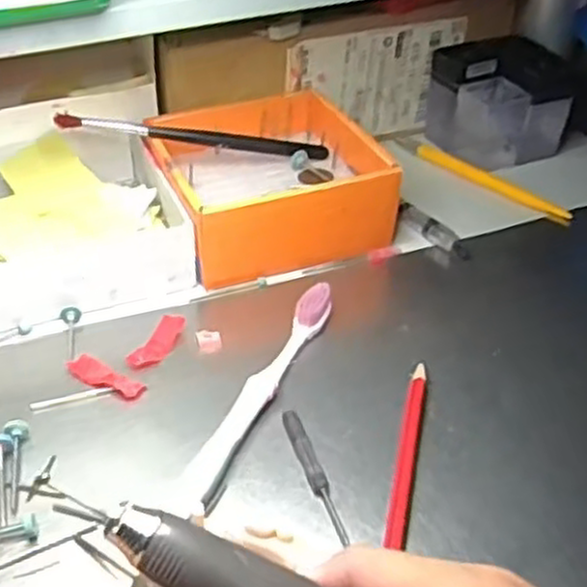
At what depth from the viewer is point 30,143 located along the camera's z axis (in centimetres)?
47.3

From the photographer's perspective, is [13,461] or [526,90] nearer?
[13,461]

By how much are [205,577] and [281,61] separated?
0.374m

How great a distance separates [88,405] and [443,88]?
1.098ft

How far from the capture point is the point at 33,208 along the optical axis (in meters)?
0.445

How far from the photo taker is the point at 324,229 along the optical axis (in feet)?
1.404

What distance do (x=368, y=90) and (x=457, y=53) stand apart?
0.196 feet

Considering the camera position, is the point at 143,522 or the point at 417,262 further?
the point at 417,262

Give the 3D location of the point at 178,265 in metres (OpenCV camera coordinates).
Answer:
(-0.065, -0.015, 0.420)

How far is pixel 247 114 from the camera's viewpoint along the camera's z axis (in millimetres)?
502

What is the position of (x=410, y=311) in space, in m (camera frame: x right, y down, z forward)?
(0.061, 0.011, 0.420)

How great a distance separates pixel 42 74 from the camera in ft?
1.727

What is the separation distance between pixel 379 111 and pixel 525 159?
103 mm

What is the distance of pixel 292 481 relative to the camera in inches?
12.40

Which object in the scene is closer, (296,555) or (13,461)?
(296,555)

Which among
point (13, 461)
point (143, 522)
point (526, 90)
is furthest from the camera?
point (526, 90)

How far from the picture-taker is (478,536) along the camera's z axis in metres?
0.301

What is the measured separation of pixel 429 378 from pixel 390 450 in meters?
0.053

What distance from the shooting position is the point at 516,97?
0.525m

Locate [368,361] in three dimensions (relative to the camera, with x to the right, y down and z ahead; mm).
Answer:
(35, 34, 381)

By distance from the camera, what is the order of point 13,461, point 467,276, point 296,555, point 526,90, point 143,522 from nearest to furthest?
point 143,522 < point 296,555 < point 13,461 < point 467,276 < point 526,90

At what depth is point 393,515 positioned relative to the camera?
0.299 metres

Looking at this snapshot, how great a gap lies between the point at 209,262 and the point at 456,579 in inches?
9.85
